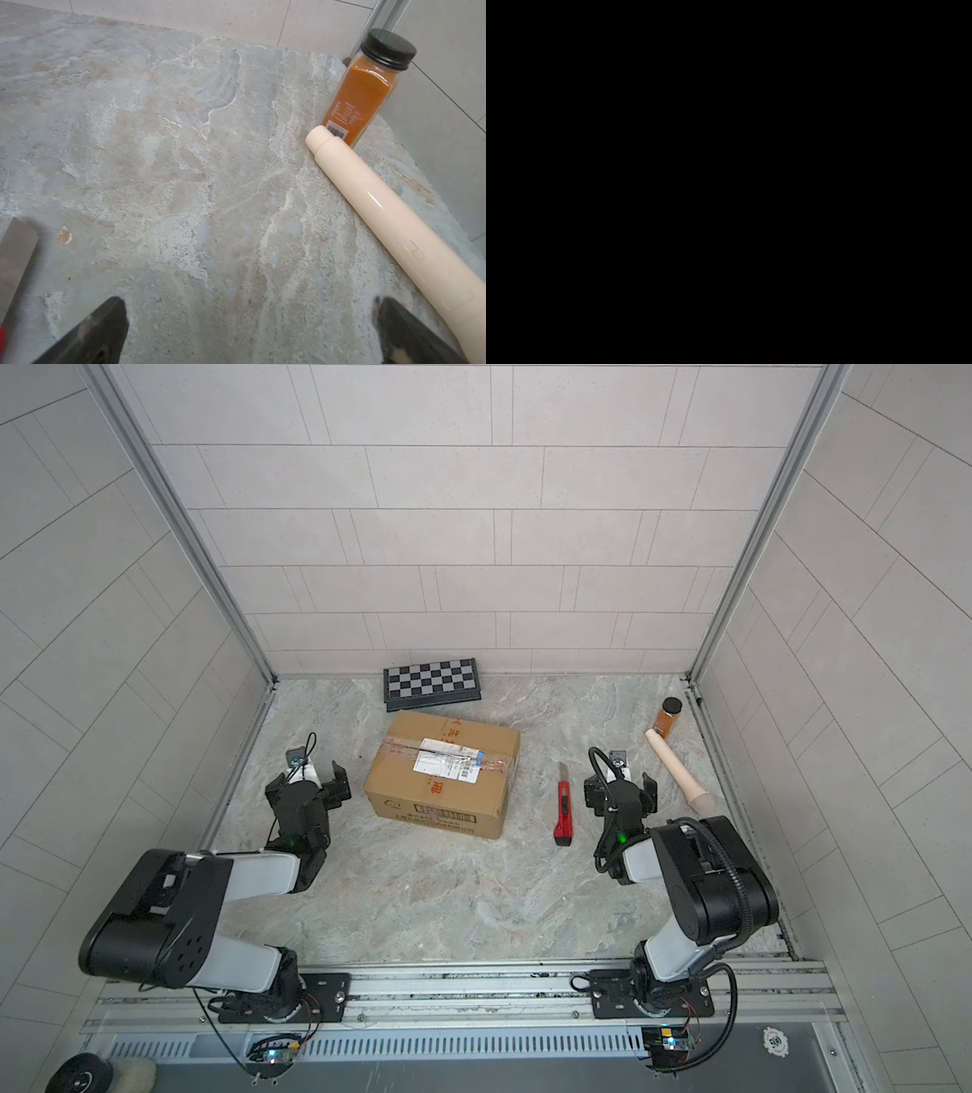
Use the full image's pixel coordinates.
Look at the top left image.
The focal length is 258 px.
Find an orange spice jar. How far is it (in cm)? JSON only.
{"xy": [369, 93], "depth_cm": 22.9}
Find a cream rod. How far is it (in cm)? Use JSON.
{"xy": [409, 232], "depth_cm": 19.1}
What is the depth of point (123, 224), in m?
0.179
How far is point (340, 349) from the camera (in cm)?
16.0
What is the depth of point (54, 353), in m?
0.066
